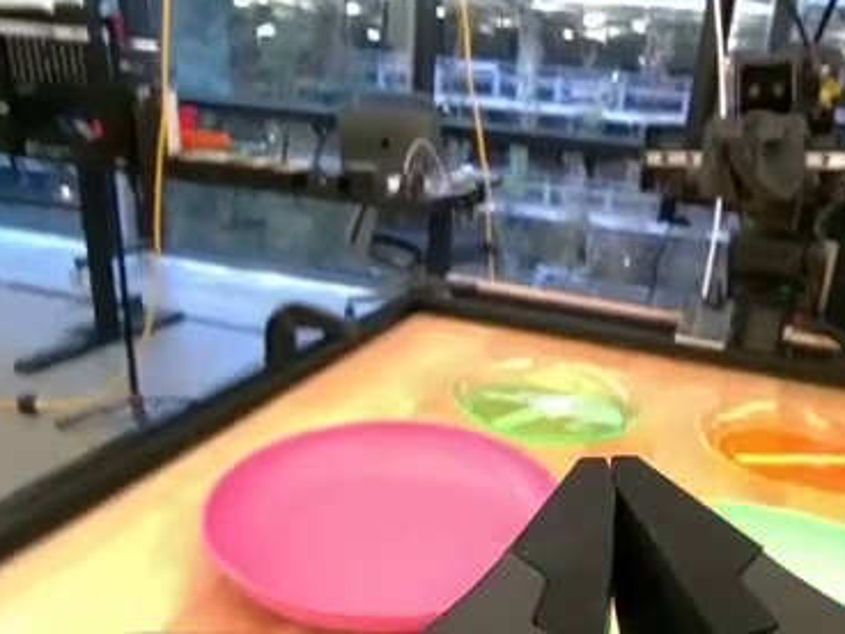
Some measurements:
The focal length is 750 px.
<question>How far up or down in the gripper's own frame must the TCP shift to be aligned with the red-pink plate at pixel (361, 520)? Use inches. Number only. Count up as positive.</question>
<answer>-7.2</answer>
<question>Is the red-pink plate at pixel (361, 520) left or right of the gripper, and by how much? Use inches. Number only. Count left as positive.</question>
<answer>4.4</answer>
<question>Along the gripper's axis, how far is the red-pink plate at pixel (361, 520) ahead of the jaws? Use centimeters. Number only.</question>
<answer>27.8</answer>
